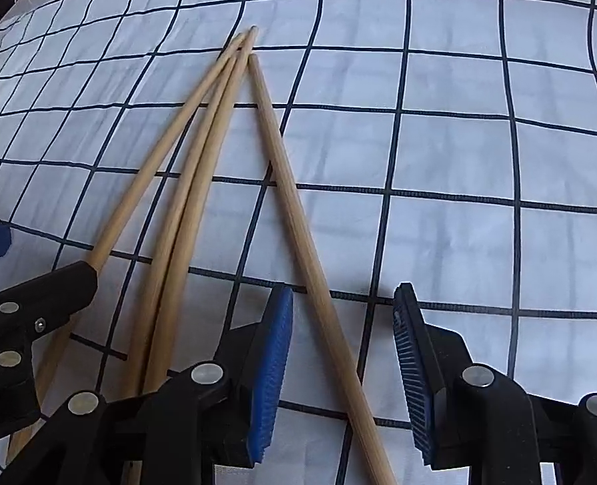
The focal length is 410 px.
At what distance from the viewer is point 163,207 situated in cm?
16.5

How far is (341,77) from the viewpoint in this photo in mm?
173

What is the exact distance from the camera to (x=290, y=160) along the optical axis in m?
0.16

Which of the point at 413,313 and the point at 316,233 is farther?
the point at 316,233

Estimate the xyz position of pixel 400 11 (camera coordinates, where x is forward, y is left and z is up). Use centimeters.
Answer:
(17.9, -5.0, 11.6)

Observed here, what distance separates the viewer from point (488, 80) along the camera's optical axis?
156 mm

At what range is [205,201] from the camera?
0.16 metres

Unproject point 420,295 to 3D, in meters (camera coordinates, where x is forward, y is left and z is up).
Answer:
(0.129, -0.039, -0.018)

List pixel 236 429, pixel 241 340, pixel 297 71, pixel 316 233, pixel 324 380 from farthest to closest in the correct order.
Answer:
pixel 297 71 → pixel 316 233 → pixel 324 380 → pixel 241 340 → pixel 236 429

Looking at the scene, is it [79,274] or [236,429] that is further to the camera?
[79,274]

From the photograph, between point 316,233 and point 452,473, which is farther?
point 316,233

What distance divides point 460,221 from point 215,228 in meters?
0.09

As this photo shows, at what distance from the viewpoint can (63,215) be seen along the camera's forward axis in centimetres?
17.8

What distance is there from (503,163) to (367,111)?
6.0cm

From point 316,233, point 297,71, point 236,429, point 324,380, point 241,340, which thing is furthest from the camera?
point 297,71

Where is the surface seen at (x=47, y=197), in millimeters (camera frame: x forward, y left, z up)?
(185, 132, 20)

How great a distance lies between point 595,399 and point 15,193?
265 millimetres

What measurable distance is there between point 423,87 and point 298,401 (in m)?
0.14

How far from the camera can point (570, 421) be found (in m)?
0.07

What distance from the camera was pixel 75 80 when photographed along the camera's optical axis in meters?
0.22

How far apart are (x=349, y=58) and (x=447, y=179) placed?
79mm

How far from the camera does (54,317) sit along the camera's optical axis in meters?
0.12

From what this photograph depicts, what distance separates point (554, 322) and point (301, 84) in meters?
0.14
